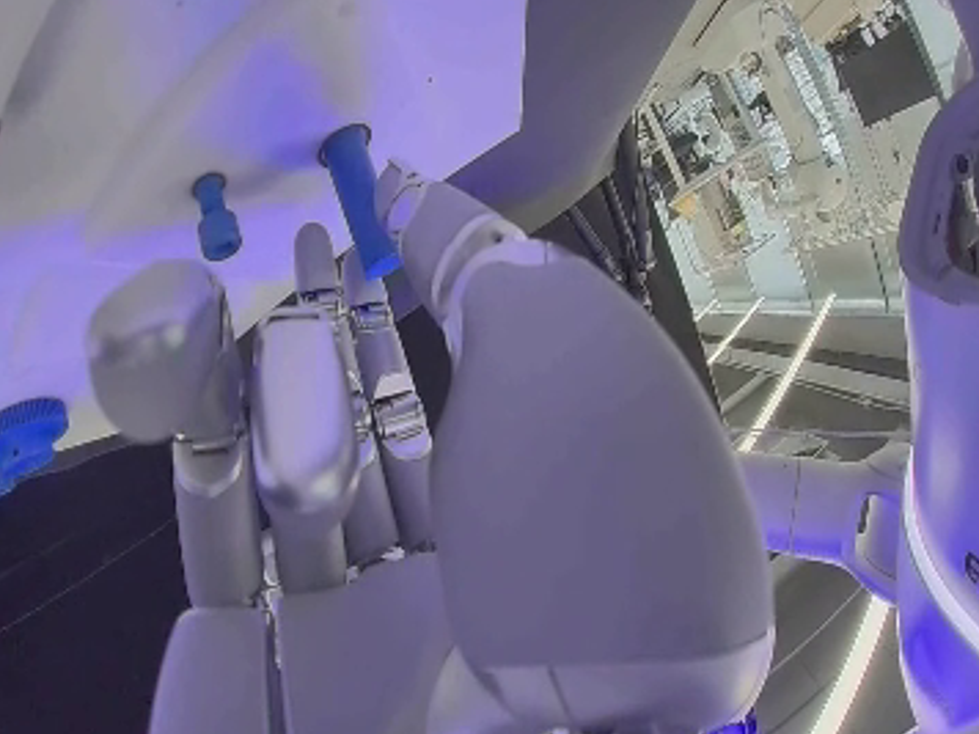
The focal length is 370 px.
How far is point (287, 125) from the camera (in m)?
0.104
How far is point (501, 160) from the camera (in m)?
0.258
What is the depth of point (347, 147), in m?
0.120
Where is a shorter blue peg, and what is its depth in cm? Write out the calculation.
Pixel: (215, 215)
Edge pixels: (210, 173), (223, 260)
Size in pixels = sqrt((223 - 210)^2 + (260 - 173)^2) = 88 px
Actual size: about 2.3 cm
Depth = focal length * actual size / size in pixels = 370 * 2.3 / 88 = 9.7 cm
